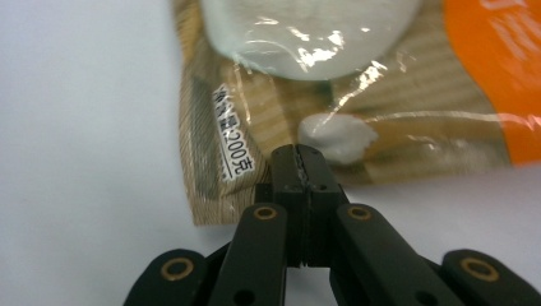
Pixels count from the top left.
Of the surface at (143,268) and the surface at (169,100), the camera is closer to the surface at (143,268).
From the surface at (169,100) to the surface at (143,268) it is 75 millimeters.
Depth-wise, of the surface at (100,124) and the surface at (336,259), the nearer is the surface at (336,259).
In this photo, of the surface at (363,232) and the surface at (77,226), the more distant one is the surface at (77,226).
